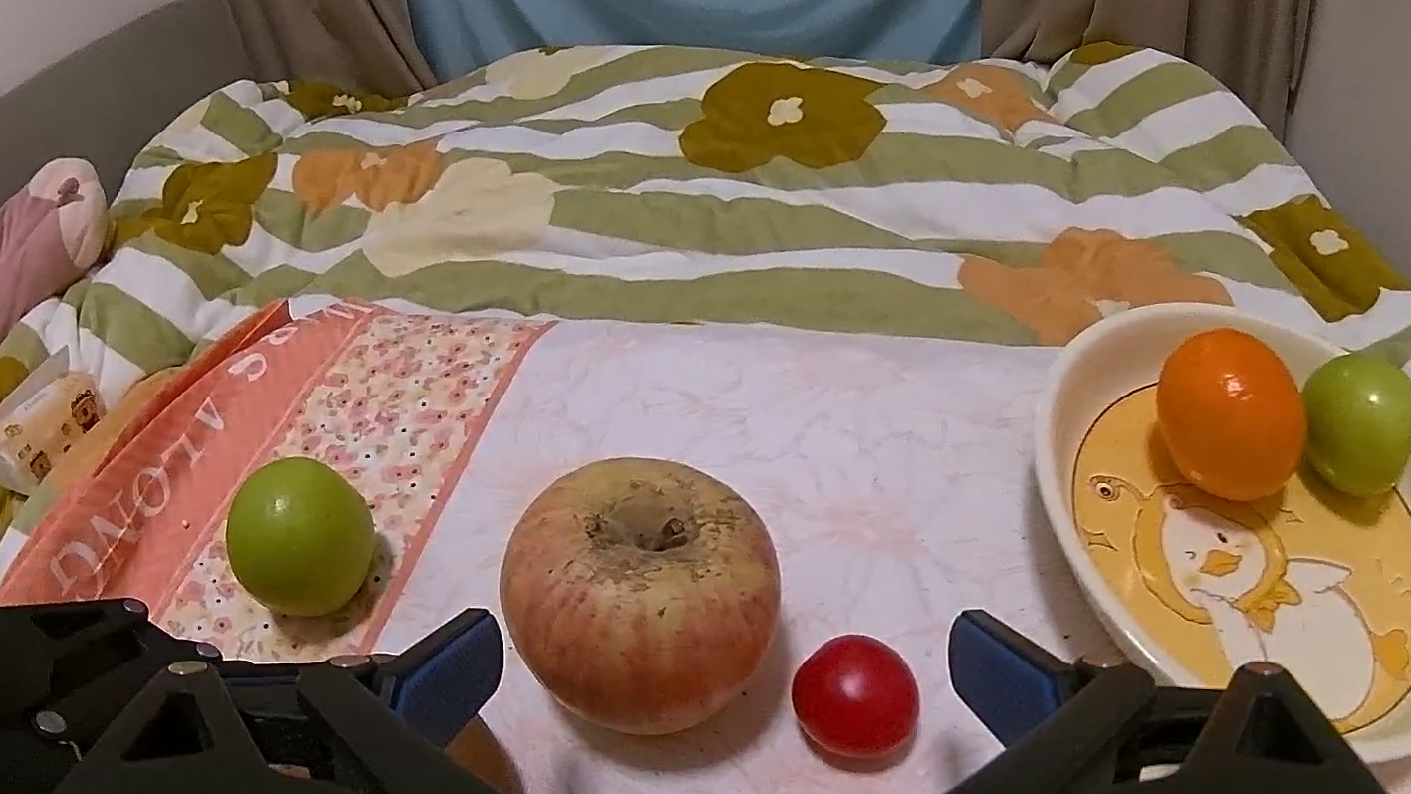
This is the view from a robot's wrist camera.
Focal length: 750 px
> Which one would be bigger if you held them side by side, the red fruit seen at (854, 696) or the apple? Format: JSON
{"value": "apple"}
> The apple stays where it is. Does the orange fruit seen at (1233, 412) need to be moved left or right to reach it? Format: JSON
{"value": "left"}
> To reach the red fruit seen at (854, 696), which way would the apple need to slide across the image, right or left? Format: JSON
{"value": "right"}
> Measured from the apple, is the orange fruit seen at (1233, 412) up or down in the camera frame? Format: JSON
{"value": "up"}
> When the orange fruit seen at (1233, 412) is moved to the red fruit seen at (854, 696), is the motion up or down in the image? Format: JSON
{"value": "down"}
